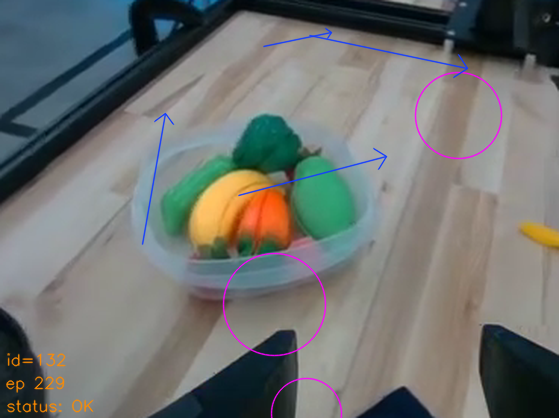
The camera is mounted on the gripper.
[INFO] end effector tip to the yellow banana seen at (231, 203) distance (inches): 11.3
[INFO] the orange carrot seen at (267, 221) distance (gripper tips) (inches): 10.1
